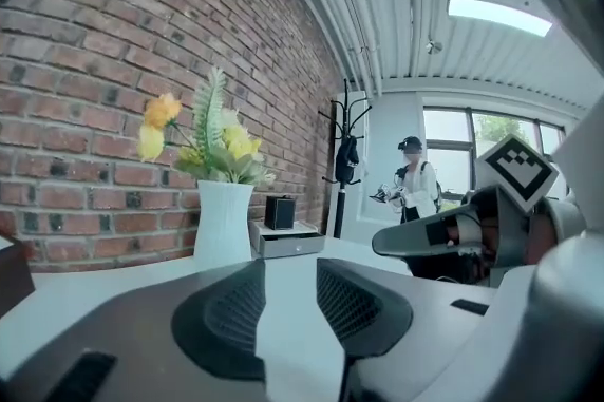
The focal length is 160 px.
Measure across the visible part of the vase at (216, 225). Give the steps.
Physical span ≈ 7.0 cm
Opposite edges: (198, 225), (247, 226)
Apparent span = √((247 − 198)² + (226 − 225)²) = 49 px
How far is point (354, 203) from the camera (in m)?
1.311
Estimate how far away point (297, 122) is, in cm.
95.3
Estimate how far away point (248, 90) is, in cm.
59.8
